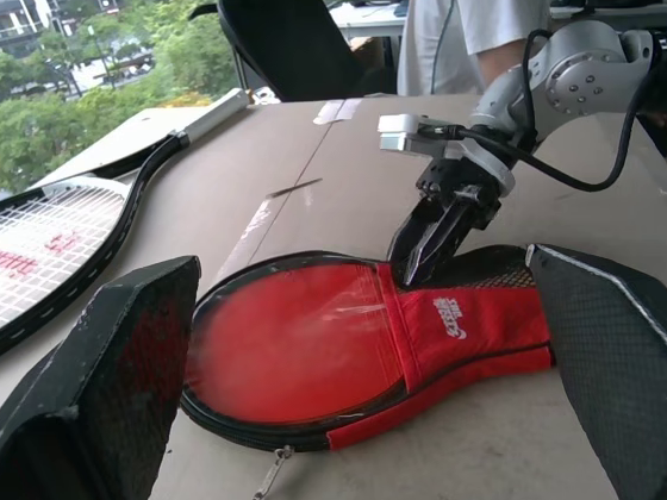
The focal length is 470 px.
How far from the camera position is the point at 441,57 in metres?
0.89

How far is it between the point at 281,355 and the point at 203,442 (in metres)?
0.07

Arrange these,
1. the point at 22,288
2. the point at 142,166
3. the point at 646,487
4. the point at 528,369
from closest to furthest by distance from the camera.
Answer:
the point at 646,487
the point at 528,369
the point at 22,288
the point at 142,166

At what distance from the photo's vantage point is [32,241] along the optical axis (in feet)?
1.60

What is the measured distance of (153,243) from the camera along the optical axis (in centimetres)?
47.3

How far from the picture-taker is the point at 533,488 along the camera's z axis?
0.24 meters

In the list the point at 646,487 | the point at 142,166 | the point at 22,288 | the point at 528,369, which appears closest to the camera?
the point at 646,487

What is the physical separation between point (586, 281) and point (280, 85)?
93.7 cm

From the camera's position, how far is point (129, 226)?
497 millimetres

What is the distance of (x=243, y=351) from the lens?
1.093ft

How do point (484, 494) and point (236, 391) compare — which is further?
point (236, 391)

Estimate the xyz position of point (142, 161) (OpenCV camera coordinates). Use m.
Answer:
(-0.256, -0.119, 0.619)

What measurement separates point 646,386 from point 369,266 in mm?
320

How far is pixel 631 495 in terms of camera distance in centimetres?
7.0

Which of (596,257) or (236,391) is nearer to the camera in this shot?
(596,257)

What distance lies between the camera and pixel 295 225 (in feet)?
1.53

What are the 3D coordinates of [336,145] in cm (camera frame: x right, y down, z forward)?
(0.4, -13.7, 61.3)

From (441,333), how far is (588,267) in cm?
23.9

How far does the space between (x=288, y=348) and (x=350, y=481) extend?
0.10m

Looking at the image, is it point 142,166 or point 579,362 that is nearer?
point 579,362

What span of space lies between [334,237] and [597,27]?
10.25 inches

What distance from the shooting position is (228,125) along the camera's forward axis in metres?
0.72

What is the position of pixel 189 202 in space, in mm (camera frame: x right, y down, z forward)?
(-165, -55, 536)
